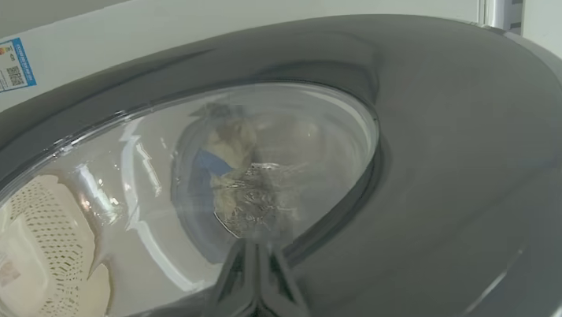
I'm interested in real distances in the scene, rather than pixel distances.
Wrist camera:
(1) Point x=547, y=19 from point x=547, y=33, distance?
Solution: 14 millimetres
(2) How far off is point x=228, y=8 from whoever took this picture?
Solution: 477 millimetres
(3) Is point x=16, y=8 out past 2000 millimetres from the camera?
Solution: no
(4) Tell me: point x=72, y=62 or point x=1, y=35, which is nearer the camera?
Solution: point x=72, y=62
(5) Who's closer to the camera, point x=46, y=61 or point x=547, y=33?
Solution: point x=547, y=33
